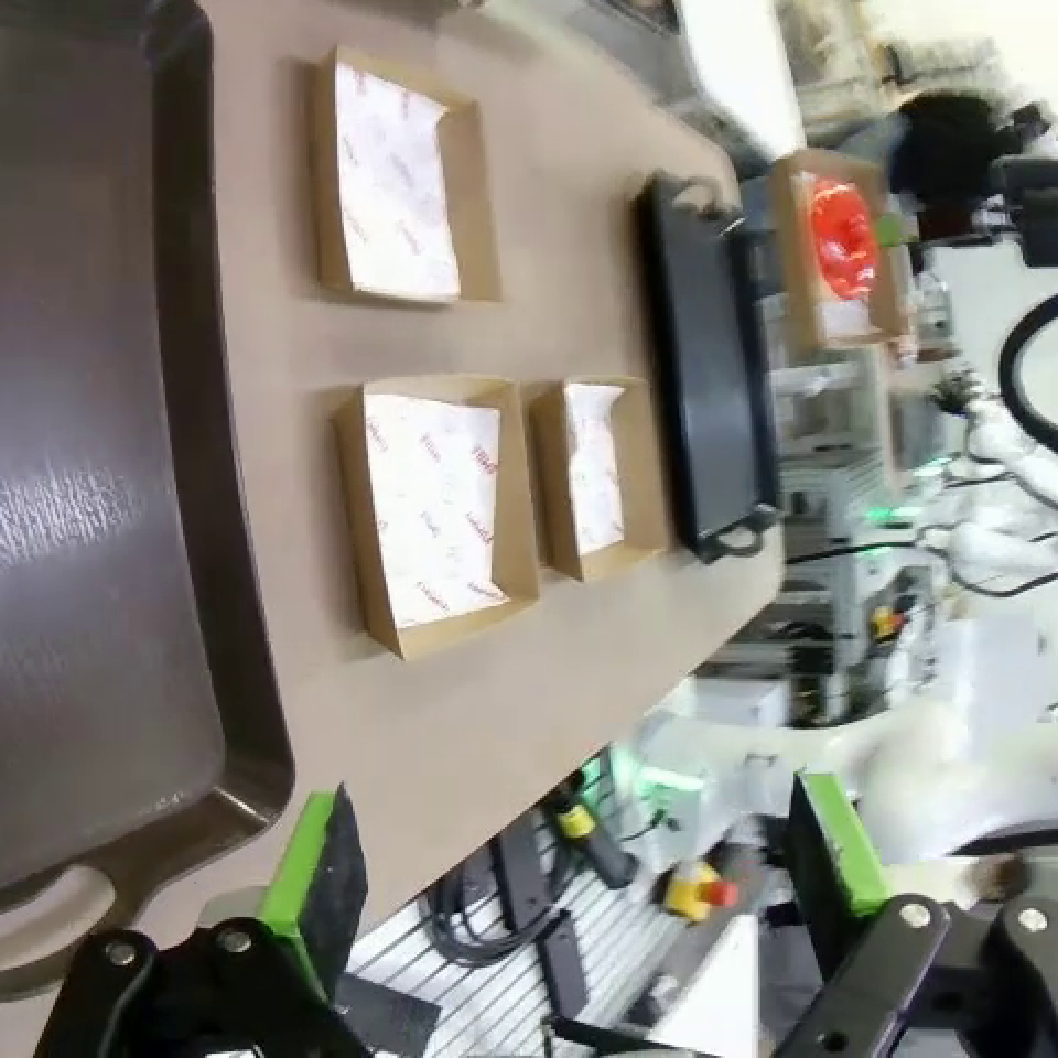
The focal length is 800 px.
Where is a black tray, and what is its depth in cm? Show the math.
Position in the image: (708, 351)
Endpoints: (688, 182), (734, 554)
Size in pixels = √((734 − 688)² + (554 − 182)²) = 375 px
Real size ≈ 41.2 cm
Depth = focal length × real size ÷ size in pixels = 800 × 41.2 ÷ 375 = 87.9 cm
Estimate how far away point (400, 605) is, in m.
0.440
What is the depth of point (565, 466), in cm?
54.9
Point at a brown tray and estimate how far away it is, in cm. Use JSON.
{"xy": [71, 704], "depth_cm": 27.2}
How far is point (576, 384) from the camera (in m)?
0.563
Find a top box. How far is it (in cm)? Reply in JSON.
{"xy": [400, 142], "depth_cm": 43.9}
